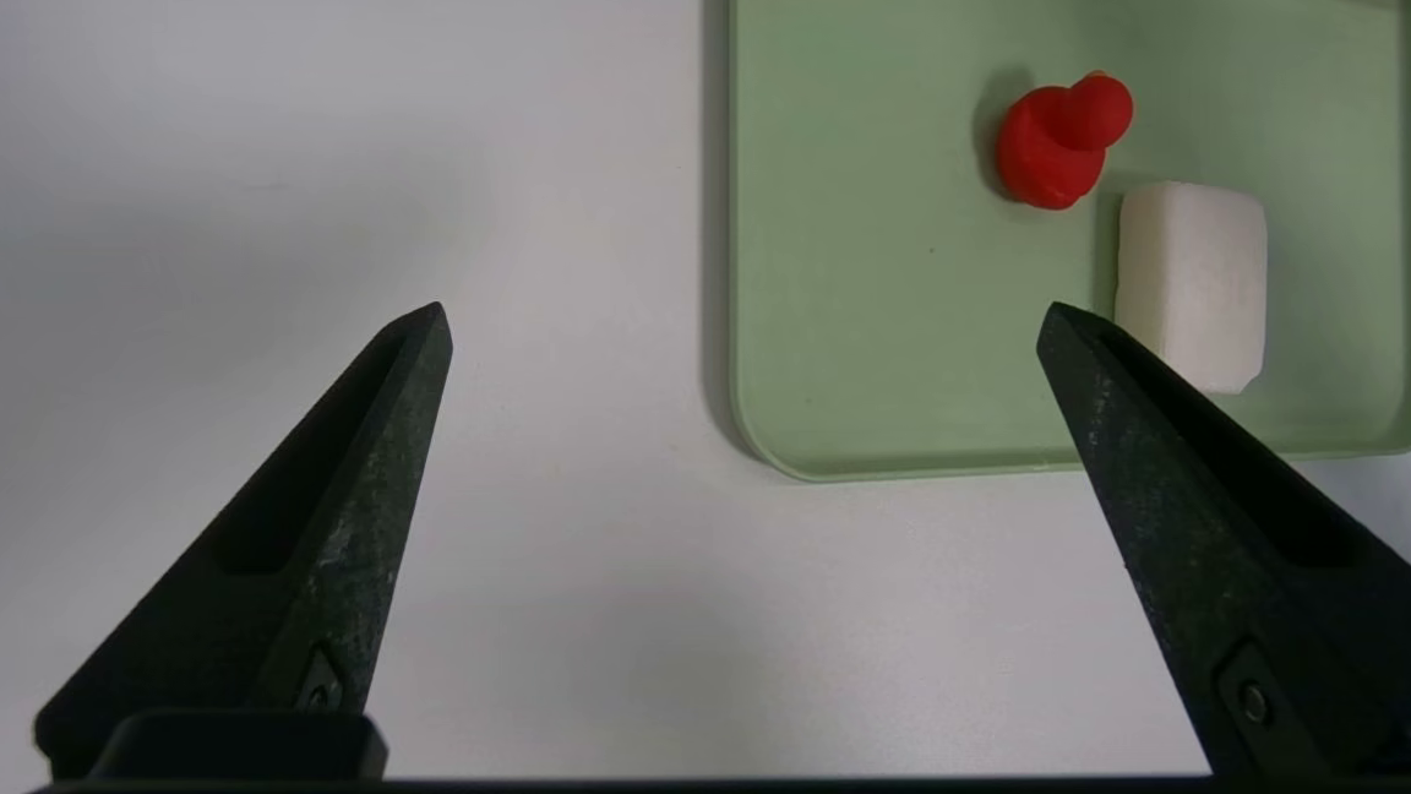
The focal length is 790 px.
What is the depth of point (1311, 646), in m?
0.068
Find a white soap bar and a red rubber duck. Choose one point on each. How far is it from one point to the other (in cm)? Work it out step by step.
White soap bar: at (1196, 234), depth ~ 31.6 cm
Red rubber duck: at (1069, 121), depth ~ 29.4 cm
Offset in the image plane ~ 7.4 cm
Depth offset = 31.6 - 29.4 = 2.2 cm
Distance = sqrt(offset in the image plane**2 + depth offset**2) = sqrt(7.4**2 + 2.2**2) = 7.7 cm
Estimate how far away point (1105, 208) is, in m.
0.337
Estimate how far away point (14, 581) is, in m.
0.218
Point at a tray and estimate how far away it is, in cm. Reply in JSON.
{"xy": [911, 14], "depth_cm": 31.0}
